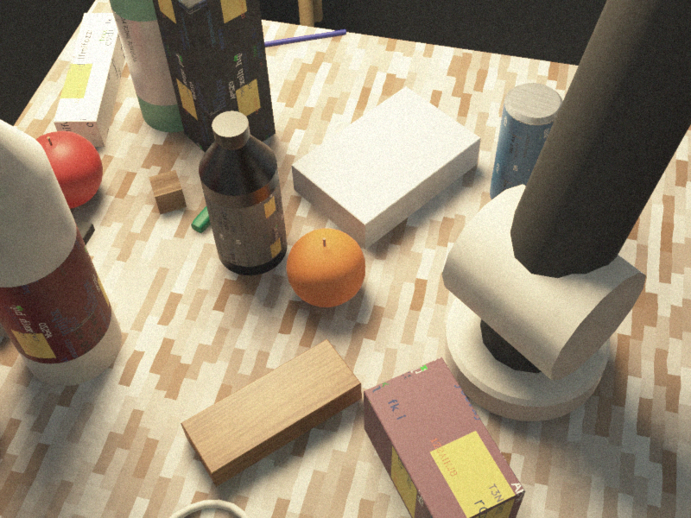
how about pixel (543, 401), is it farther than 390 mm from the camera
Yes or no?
yes
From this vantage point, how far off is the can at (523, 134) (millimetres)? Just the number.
796
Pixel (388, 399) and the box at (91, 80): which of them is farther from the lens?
box at (91, 80)
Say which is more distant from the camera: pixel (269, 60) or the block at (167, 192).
pixel (269, 60)
